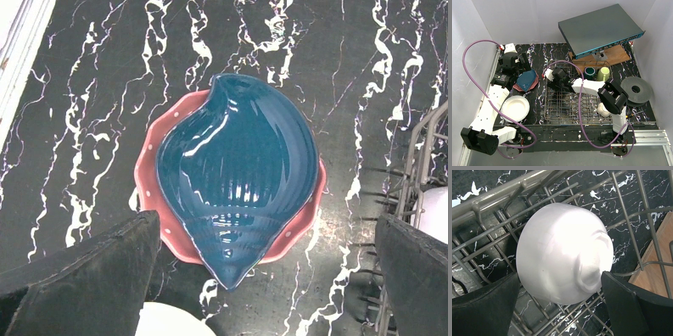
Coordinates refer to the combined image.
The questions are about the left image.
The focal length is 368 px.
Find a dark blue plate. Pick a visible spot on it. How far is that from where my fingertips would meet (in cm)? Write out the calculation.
Where the fingertips would meet: pixel (266, 222), depth ≈ 14.9 cm
Dark blue plate: pixel (237, 171), depth ≈ 36.2 cm
Forward = object depth - fingertip depth = 36.2 - 14.9 = 21.3 cm
Right of the fingertips ≈ -3.2 cm
Down from the fingertips ≈ -2.5 cm
Total distance = sqrt(forward^2 + right^2 + down^2) = sqrt(21.3^2 + (-3.2)^2 + (-2.5)^2) = 21.7 cm
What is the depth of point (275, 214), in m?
0.363
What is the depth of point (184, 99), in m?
0.395
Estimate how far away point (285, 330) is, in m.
0.383
